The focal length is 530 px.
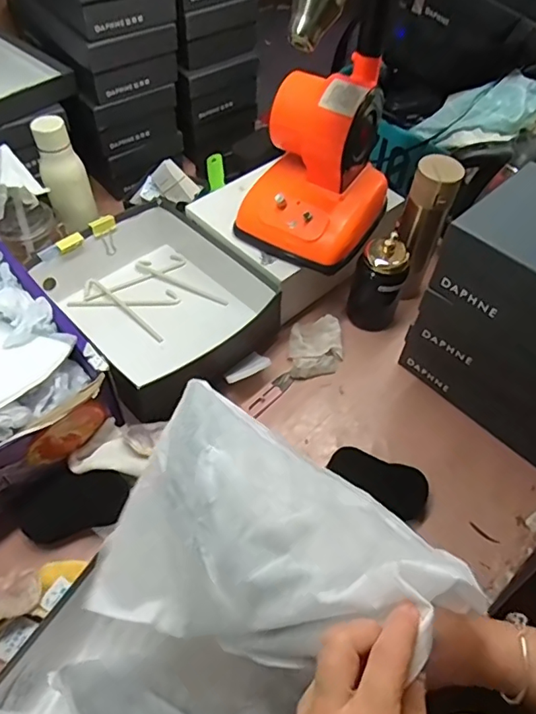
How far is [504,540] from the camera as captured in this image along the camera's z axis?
668 millimetres

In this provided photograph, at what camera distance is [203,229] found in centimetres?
83.1

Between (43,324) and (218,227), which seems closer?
(43,324)

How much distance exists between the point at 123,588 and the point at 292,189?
1.877 ft

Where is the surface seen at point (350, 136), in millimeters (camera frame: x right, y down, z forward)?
(114, -303, 729)

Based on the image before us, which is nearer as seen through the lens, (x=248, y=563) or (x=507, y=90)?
(x=248, y=563)

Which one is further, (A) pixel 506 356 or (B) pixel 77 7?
(B) pixel 77 7

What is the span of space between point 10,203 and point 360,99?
0.535 metres

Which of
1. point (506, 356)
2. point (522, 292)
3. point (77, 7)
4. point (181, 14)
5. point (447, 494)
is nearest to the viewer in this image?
point (522, 292)

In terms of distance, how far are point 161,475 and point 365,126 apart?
0.574 m

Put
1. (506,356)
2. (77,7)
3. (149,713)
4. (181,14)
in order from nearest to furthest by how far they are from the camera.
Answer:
(149,713) → (506,356) → (77,7) → (181,14)

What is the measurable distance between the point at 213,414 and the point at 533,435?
45.2 centimetres

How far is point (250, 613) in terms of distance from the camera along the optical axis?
1.173 ft

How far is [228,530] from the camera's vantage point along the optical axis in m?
0.387

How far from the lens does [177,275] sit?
0.900 metres

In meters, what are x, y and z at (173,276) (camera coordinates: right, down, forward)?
(-0.161, -0.136, 0.900)

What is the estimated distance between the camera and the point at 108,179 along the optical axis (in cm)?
100.3

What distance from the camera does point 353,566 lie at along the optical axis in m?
0.323

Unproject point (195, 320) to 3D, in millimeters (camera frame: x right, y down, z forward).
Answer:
(-117, -59, 847)

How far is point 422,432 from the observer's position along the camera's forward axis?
2.496 ft

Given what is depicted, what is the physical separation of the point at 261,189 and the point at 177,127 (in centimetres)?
30.7

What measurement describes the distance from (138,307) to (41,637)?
484mm

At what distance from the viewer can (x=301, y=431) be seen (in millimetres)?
750
